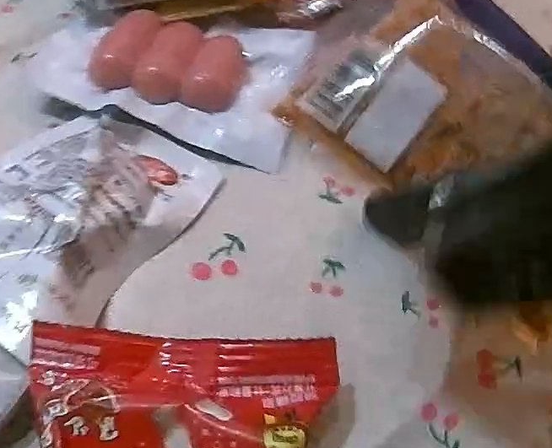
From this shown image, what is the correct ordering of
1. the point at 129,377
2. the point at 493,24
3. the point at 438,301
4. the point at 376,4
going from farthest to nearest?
1. the point at 493,24
2. the point at 376,4
3. the point at 438,301
4. the point at 129,377

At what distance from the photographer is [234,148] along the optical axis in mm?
209

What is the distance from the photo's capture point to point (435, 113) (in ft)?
0.671

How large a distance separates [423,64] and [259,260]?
8.8cm

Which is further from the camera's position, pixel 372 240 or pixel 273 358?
pixel 372 240

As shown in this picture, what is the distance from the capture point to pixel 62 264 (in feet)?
0.532

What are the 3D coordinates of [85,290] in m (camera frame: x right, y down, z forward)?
(-0.053, 0.018, 0.168)

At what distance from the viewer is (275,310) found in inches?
7.14

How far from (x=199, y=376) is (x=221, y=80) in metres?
0.110

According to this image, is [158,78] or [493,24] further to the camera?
[493,24]

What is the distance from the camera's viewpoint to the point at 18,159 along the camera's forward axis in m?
0.185

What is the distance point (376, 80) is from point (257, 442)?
0.127 meters

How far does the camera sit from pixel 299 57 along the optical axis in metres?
0.235

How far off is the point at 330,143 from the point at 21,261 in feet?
0.361

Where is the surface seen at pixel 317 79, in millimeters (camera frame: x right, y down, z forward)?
(15, -50, 216)

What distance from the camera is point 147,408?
0.445 ft

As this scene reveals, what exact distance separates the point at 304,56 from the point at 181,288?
10.6cm

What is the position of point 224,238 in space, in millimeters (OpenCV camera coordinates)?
(-16, 4, 192)

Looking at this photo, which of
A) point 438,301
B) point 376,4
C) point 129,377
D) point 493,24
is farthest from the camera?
point 493,24

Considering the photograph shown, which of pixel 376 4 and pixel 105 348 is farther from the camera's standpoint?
pixel 376 4

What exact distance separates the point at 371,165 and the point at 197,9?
0.295ft

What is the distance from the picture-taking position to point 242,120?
8.50 inches

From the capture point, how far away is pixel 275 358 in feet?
0.485
